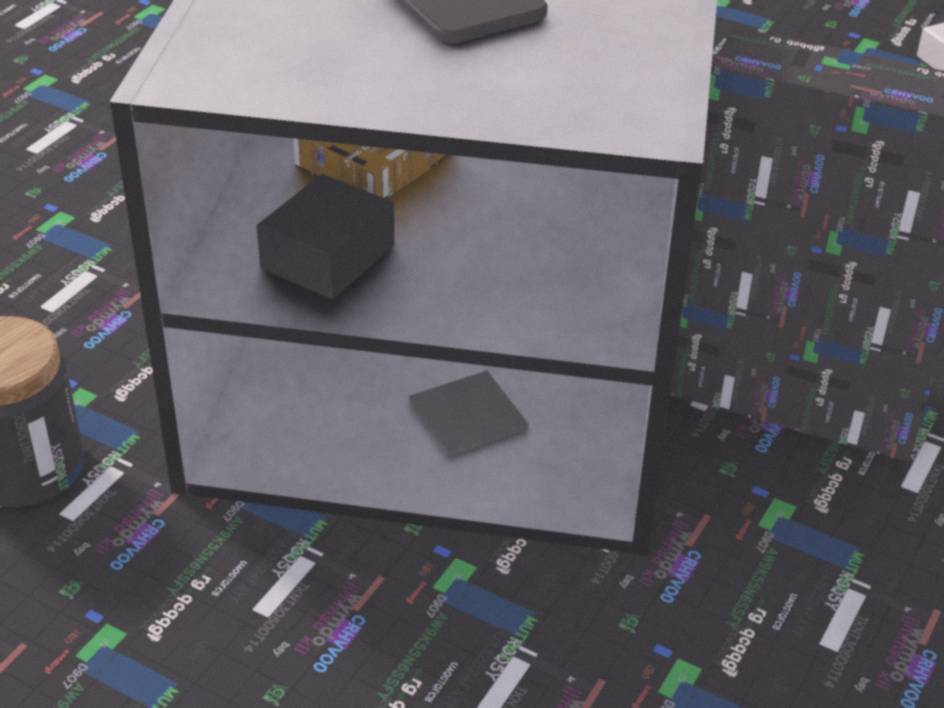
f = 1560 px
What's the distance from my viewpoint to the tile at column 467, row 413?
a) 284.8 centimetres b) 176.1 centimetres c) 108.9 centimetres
c
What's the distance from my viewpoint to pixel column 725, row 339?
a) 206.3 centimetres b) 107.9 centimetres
b
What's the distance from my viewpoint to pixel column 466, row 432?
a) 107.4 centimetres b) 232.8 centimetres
a
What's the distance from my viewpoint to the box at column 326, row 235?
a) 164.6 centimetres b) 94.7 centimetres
b
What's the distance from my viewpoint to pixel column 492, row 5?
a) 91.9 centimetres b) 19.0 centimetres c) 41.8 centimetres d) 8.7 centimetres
a
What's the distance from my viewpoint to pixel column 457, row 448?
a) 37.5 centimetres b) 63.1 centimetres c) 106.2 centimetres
c
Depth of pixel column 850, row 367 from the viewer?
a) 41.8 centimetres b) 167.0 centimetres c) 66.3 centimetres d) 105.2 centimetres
d
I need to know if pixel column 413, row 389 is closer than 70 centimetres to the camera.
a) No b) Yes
a
